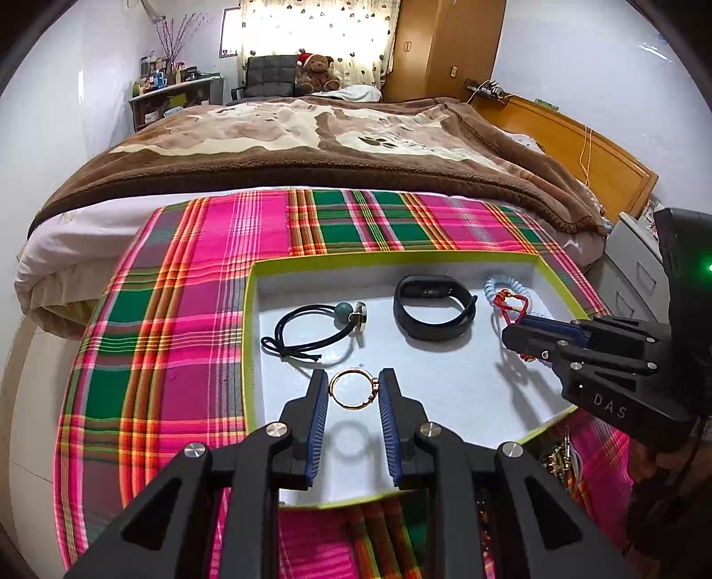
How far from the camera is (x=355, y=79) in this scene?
1819 millimetres

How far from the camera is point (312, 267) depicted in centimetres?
19.0

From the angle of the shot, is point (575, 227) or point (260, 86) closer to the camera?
point (575, 227)

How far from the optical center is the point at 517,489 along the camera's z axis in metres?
0.047

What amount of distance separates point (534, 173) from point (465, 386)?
3.304ft

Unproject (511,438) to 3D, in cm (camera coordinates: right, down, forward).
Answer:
(10.5, 8.6, 14.1)

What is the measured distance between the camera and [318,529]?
102 mm

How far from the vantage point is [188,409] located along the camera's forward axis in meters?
0.133

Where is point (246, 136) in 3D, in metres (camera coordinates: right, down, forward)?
(-0.310, -0.501, 0.648)

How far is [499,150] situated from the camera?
0.940 meters

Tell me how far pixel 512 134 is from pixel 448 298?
62.42 inches

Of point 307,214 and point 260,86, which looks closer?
point 307,214

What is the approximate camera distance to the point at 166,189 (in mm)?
365

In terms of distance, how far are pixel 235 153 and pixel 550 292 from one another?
65.4 centimetres

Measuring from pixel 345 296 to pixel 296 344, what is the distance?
54 mm

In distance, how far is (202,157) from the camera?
0.496 m

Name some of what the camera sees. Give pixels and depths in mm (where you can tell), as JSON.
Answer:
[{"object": "white cabinet", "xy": [637, 276]}, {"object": "green-rimmed tray", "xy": [392, 257], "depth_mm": 202}, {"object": "thin gold ring bracelet", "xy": [352, 389]}, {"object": "brown blanket", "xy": [312, 143]}, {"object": "black wristband", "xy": [432, 307], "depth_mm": 209}, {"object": "round charm", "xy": [312, 330], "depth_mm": 182}]
